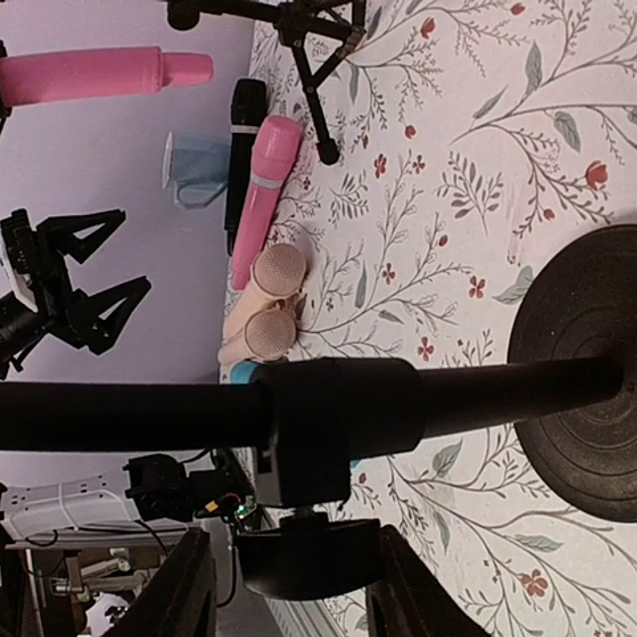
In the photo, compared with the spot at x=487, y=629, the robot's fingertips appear higher.
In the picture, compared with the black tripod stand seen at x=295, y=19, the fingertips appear lower.
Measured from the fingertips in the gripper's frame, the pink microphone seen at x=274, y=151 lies 8 mm left, 53 mm up and 388 mm forward.
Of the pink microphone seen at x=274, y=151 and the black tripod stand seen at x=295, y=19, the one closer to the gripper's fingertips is the black tripod stand.
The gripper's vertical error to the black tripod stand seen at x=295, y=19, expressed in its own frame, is 163 mm up.
